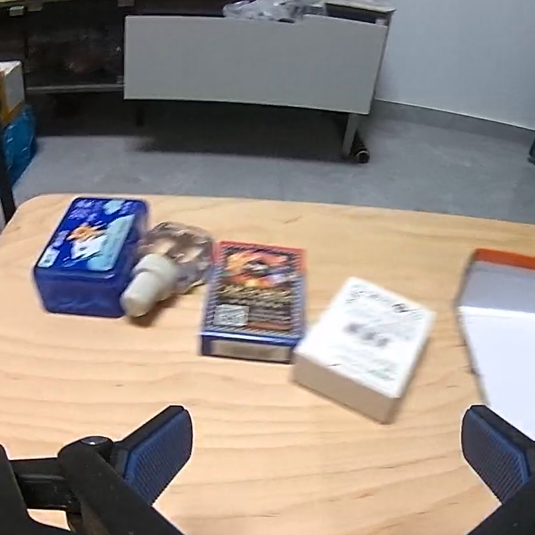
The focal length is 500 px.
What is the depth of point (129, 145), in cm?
125.3
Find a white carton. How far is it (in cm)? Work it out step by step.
Position in the image: (358, 357)
Opposite edges: (315, 324), (413, 369)
Size in pixels = sqrt((413 - 315)^2 + (369 - 324)^2) = 108 px
True size ≈ 5.9 cm
Depth = focal length * true size / size in pixels = 500 * 5.9 / 108 = 27.3 cm
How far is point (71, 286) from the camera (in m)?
0.267
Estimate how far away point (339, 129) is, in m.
1.528
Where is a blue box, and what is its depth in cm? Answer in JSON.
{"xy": [83, 269], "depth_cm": 26.5}
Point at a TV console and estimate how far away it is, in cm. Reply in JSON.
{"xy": [139, 37], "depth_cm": 95.8}
